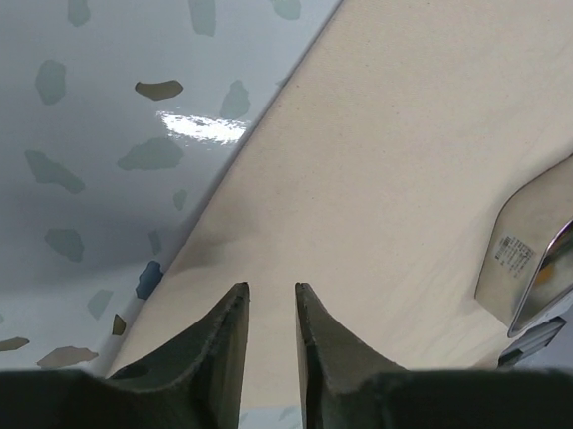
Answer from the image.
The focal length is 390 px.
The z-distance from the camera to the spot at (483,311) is 41.9 cm.
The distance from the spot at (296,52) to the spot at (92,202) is 8.4 cm.
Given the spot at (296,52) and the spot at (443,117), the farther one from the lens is the spot at (443,117).
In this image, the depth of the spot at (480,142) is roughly 22.9 cm.
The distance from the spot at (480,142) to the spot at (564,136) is 11.0 cm.
